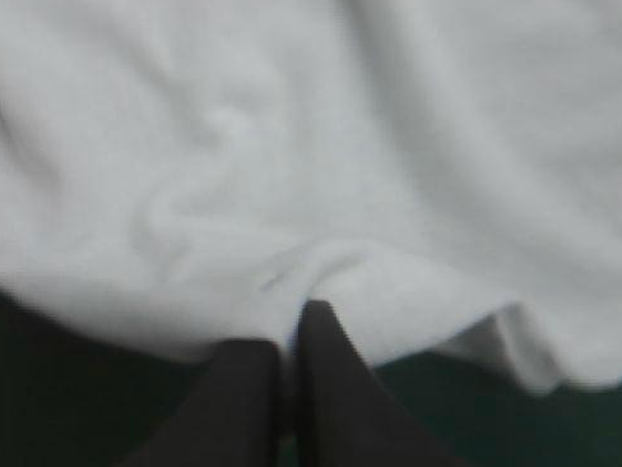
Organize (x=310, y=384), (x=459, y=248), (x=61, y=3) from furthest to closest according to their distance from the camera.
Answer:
(x=459, y=248), (x=61, y=3), (x=310, y=384)

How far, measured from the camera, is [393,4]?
16.3 cm

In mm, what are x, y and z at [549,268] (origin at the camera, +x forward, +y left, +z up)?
(196, -72, -10)

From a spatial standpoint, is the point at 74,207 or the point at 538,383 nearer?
the point at 74,207

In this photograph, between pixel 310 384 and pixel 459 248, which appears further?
pixel 459 248

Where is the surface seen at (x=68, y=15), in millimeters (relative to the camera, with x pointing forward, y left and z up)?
(140, 56, 50)

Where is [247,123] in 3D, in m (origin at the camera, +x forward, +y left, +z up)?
(0.163, 0.016, 0.029)

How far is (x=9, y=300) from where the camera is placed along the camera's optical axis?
0.539ft

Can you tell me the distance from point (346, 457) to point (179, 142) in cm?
10.3

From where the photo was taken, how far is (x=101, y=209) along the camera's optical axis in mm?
146

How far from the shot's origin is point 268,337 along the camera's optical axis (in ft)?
0.33

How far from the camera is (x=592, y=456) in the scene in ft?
0.78

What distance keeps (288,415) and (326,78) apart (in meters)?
0.09

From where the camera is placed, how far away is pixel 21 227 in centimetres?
14.1

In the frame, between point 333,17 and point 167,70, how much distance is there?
47 millimetres

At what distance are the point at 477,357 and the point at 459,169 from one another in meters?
0.07

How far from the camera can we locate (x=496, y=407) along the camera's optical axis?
0.22m

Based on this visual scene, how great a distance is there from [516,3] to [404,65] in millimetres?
41

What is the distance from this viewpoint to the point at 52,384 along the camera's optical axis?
17.4cm

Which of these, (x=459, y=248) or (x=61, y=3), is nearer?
(x=61, y=3)

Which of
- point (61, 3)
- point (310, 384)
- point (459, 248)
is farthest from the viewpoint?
point (459, 248)

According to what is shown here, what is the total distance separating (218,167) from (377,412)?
92 millimetres

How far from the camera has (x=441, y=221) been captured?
18.5 cm
